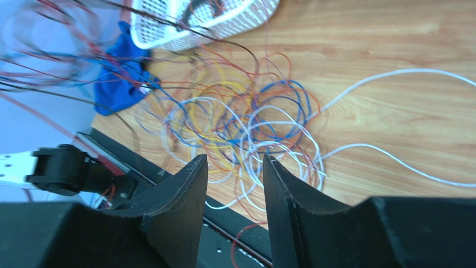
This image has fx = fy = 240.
forward reach from the fingertips to the perforated white basket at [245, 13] - 11.4 in
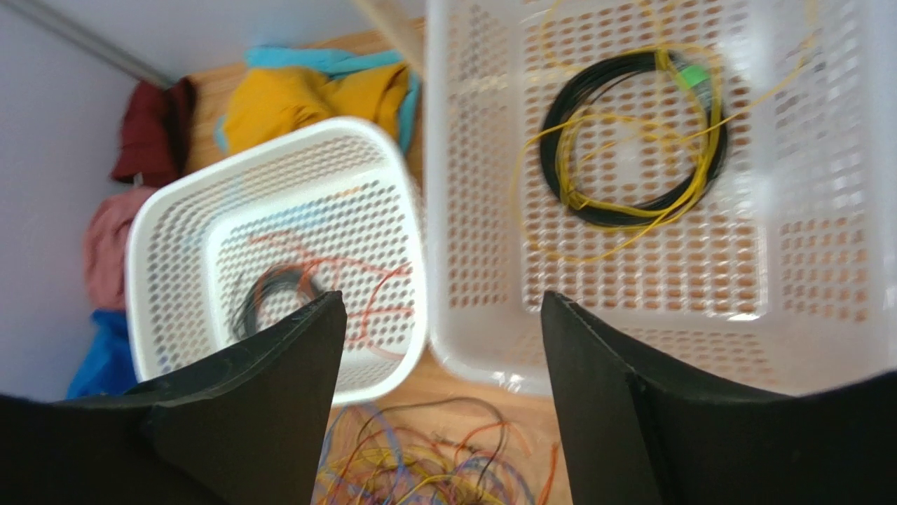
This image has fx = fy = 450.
forward reach from the fingertips to the perforated white basket at [310, 198] - 11.0 in
